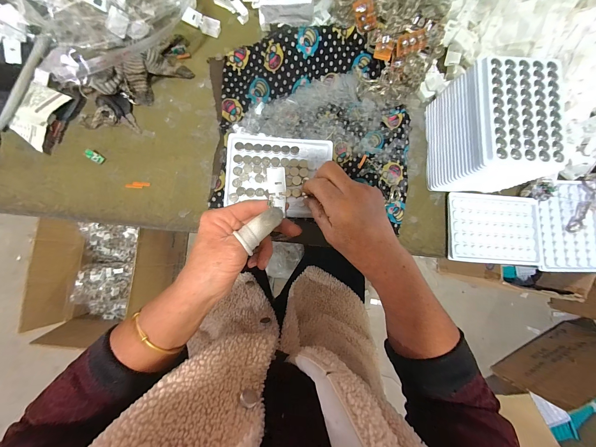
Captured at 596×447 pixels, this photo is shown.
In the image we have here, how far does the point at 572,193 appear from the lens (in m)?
0.373

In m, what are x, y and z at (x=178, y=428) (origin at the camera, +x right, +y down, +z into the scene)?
(-0.094, 0.160, 0.200)

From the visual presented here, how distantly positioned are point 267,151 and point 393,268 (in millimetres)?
202

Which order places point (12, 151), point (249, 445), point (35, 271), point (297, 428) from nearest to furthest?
point (249, 445) < point (297, 428) < point (12, 151) < point (35, 271)

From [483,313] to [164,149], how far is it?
128.2 cm

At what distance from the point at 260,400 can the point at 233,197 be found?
0.213 meters

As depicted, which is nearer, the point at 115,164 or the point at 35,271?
the point at 115,164

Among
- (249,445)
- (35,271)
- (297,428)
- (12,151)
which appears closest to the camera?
(249,445)

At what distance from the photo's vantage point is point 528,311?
106.5 cm

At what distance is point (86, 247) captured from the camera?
843 millimetres

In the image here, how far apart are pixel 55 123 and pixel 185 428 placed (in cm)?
39.6

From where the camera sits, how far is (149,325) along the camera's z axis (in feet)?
0.811

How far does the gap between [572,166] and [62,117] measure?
717mm

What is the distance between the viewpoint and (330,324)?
0.436 m

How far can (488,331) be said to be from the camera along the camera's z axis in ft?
3.433

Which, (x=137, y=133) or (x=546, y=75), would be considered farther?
(x=137, y=133)

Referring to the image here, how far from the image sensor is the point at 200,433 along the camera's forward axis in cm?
20.3

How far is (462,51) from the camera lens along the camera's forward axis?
1.144 feet

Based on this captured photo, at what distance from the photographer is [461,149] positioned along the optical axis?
1.025 ft

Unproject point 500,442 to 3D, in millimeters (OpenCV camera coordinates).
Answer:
(185, 199, 232)

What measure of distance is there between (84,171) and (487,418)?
0.548 meters

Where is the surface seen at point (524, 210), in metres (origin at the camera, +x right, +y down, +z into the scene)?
(0.324, -0.019, 0.364)
